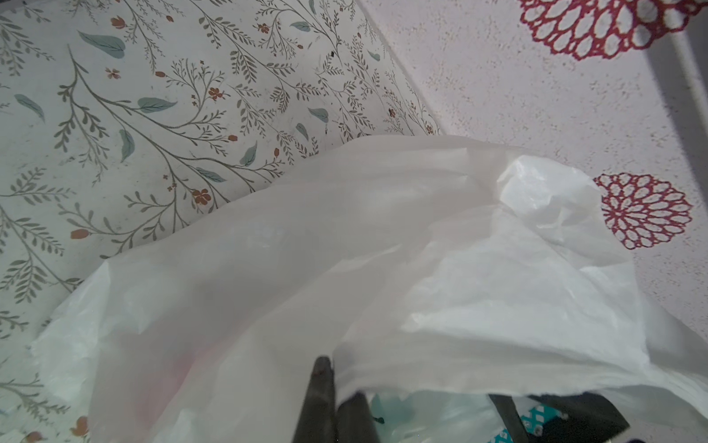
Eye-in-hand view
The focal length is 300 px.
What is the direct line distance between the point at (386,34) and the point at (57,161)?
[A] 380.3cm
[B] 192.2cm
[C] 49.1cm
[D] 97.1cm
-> C
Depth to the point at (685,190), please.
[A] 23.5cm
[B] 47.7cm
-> B
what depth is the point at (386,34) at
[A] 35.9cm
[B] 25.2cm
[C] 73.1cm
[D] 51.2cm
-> D
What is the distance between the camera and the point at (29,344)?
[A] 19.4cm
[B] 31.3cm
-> A
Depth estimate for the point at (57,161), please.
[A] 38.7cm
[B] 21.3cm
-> B
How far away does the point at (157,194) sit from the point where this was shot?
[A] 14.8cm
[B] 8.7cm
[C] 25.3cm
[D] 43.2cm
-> C
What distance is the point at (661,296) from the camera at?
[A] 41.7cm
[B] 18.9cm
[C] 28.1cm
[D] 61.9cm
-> D
